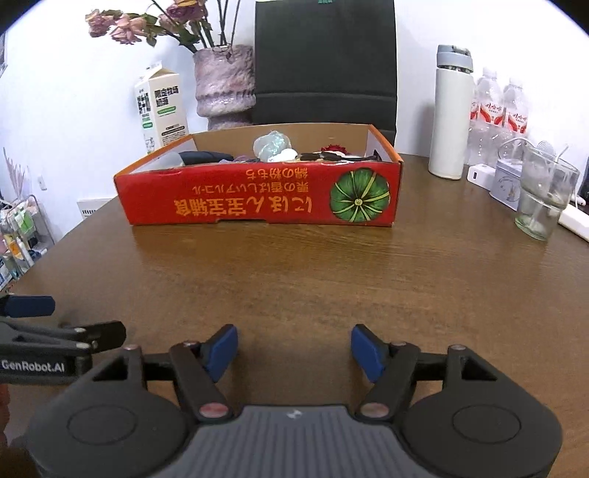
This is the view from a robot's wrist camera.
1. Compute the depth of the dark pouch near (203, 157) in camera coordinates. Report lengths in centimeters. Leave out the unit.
35.7
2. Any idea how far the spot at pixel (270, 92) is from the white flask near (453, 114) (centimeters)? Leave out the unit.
31.2
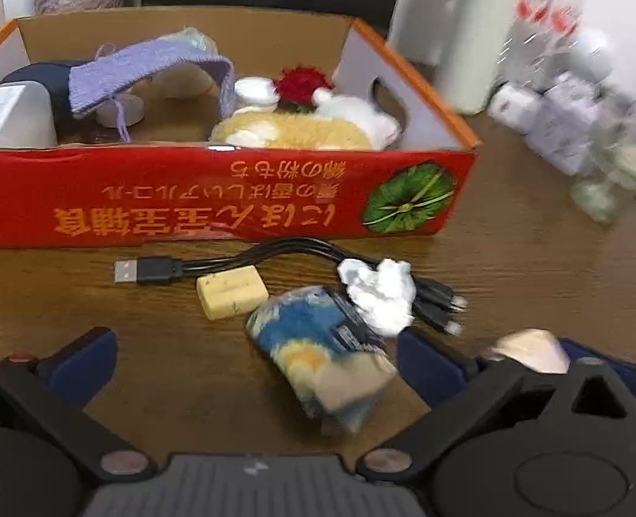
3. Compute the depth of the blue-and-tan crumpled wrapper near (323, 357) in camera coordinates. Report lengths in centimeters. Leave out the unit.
19.1
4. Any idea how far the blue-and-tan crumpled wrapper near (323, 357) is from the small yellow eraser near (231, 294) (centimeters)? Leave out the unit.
5.6
